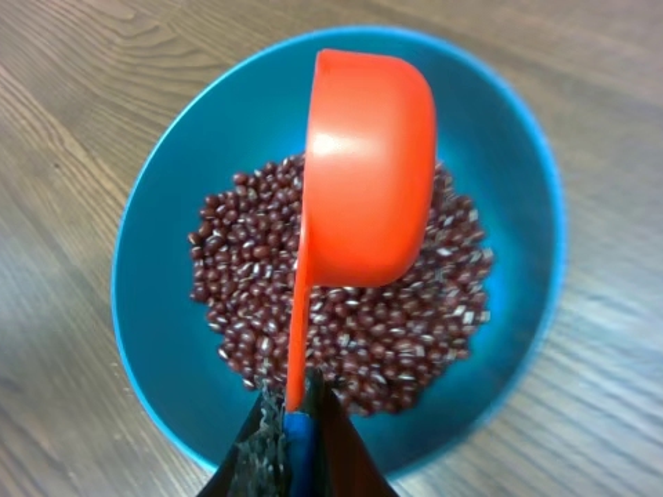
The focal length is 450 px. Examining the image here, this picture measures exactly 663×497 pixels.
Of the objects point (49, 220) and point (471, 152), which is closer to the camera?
point (471, 152)

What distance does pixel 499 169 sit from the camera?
16.7 centimetres

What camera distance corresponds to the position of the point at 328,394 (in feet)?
0.281

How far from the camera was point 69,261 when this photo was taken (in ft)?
1.101

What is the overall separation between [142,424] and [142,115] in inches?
9.26

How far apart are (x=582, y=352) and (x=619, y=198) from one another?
0.077 m

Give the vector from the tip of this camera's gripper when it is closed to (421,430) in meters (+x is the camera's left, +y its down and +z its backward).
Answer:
(-0.036, 0.028, -0.062)

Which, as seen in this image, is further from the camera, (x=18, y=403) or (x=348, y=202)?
(x=18, y=403)

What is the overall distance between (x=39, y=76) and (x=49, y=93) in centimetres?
3.2

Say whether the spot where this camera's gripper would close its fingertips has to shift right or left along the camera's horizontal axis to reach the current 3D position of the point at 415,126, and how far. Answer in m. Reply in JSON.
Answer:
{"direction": "right", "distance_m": 0.023}

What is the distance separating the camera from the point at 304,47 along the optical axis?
0.183m

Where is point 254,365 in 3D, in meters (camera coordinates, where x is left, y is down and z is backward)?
(0.034, 0.052, -0.198)

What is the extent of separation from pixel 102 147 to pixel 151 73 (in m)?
0.073

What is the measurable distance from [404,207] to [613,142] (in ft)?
0.610

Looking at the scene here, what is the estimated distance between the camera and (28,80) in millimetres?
427

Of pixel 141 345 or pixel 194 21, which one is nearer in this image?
pixel 141 345

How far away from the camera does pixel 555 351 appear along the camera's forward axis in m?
0.212

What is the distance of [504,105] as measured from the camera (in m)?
0.145

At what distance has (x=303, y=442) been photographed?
72mm

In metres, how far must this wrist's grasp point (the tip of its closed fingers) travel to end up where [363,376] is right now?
0.092

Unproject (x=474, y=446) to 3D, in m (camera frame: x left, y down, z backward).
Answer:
(-0.066, 0.092, -0.212)

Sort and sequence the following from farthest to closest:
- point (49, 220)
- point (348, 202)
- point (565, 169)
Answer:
point (49, 220)
point (565, 169)
point (348, 202)

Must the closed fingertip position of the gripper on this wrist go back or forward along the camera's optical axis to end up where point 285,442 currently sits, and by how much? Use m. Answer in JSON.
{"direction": "back", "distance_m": 0.027}

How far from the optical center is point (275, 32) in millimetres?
331

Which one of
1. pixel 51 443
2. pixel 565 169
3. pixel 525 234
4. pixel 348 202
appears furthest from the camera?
pixel 51 443

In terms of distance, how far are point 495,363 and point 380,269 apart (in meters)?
0.075

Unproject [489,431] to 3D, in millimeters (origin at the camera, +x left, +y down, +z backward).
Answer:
(-73, 85, -212)
